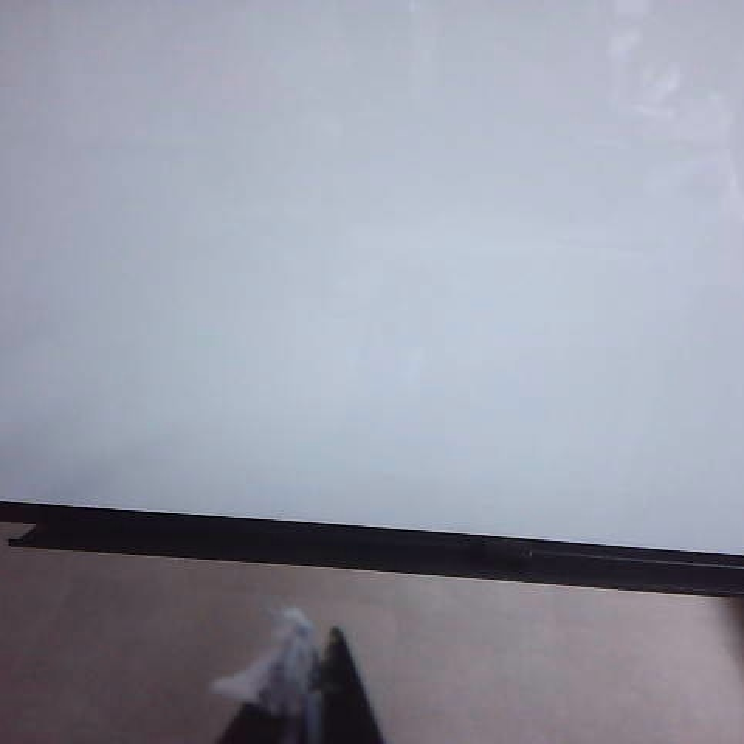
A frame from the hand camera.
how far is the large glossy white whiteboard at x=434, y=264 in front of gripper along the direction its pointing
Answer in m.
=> 0.307 m
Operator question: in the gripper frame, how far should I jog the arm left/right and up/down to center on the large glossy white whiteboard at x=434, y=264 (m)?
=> Right by 0.035 m and down by 0.056 m
